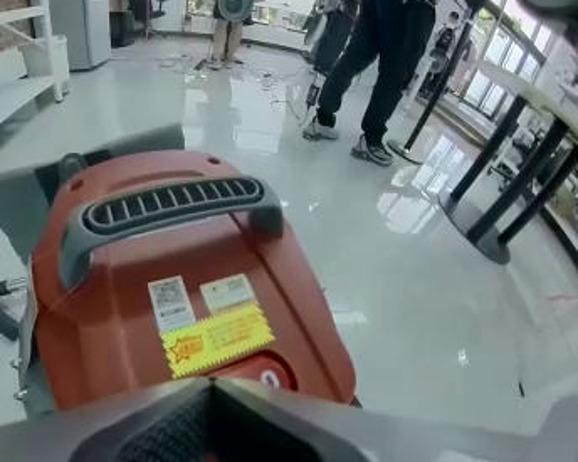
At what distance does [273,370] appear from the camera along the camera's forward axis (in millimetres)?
117

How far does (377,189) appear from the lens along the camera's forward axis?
48.10 inches

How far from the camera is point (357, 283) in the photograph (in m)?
0.758

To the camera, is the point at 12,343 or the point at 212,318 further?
the point at 12,343

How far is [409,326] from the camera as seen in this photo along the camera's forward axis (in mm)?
716

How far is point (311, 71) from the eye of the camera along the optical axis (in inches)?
121.91

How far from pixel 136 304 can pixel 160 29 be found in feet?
17.372

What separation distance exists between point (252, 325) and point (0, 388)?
583 millimetres

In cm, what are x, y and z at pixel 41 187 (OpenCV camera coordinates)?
(-23.8, -5.3, 17.6)

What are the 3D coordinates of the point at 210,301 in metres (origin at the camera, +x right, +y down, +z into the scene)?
(-0.040, 0.037, 0.126)

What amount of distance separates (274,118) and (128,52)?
2215 mm

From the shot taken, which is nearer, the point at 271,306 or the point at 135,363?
the point at 135,363

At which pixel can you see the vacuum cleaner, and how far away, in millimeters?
(178, 271), 129 millimeters

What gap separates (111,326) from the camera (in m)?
0.097

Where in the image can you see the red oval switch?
[269, 377]

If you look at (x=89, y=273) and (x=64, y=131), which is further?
(x=64, y=131)

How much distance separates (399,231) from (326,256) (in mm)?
410

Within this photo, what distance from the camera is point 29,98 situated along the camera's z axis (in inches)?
30.11

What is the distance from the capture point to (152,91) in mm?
1385
